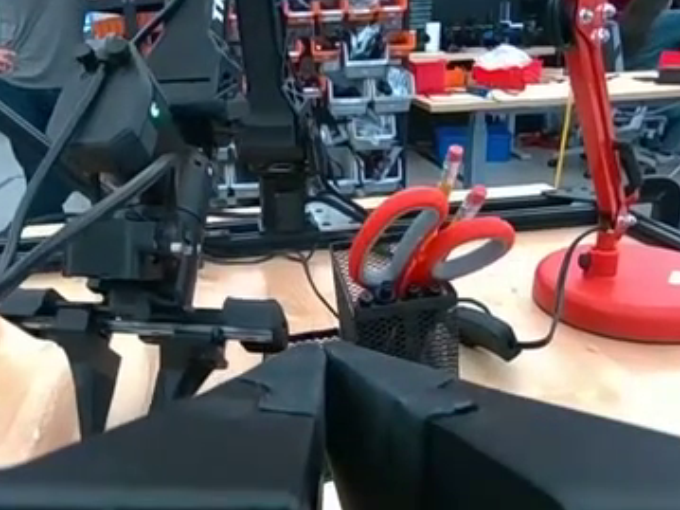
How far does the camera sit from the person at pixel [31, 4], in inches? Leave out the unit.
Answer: 83.1
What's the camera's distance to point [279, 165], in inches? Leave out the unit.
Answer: 25.7
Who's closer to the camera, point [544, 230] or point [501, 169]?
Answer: point [544, 230]
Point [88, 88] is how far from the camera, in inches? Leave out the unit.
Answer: 13.5
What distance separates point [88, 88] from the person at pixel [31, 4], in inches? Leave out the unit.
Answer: 86.0
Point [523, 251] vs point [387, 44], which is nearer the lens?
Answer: point [523, 251]
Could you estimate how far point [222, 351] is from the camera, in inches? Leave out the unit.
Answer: 14.6
